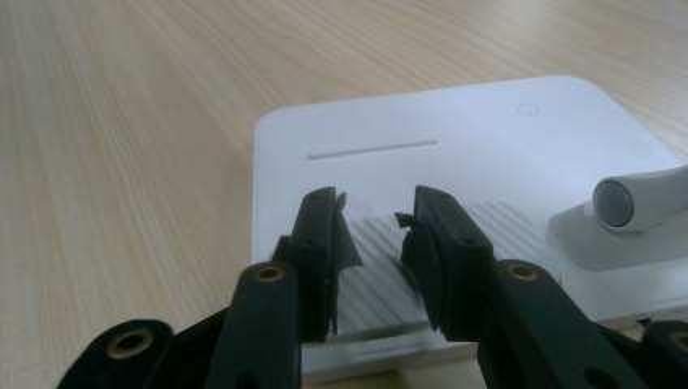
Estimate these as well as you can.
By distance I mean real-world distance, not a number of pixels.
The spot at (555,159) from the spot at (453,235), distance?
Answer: about 10.5 centimetres
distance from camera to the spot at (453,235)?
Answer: about 7.5 centimetres
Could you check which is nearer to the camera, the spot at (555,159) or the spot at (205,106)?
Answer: the spot at (555,159)
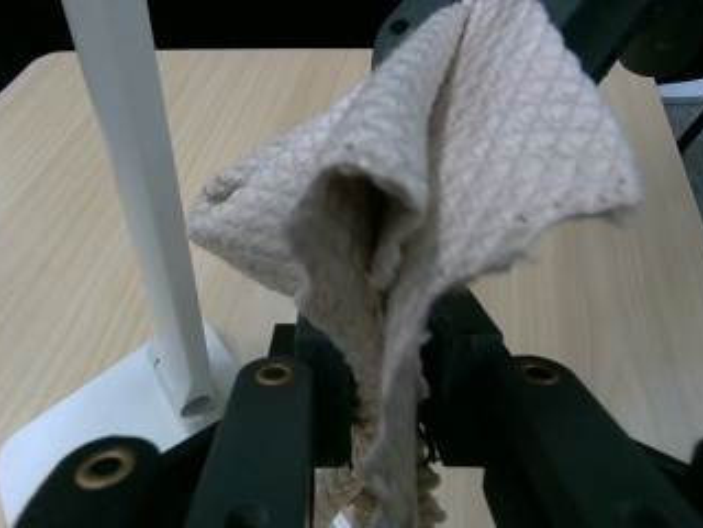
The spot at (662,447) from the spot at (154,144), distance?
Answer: about 24.3 centimetres
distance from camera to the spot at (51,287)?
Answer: about 30.7 centimetres
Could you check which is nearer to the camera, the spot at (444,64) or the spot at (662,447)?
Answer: the spot at (444,64)
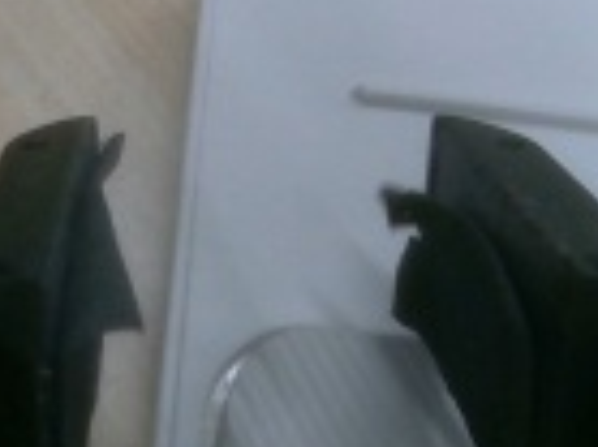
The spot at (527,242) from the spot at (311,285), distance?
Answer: about 4.3 centimetres
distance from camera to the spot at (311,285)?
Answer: about 12.0 centimetres
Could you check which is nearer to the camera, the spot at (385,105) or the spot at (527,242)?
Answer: the spot at (527,242)
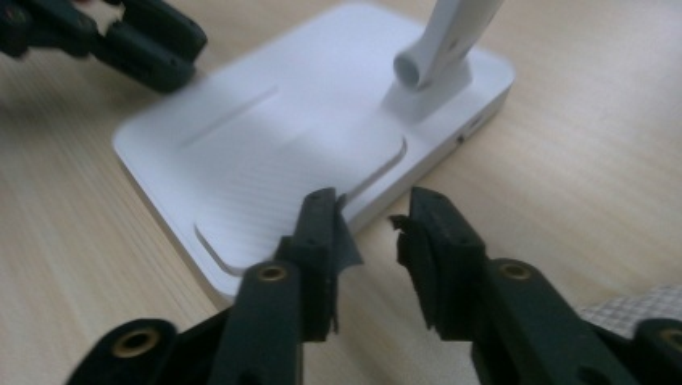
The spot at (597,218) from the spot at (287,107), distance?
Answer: about 14.4 centimetres
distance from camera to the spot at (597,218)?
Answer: about 14.6 centimetres
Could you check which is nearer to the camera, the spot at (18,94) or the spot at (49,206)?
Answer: the spot at (49,206)
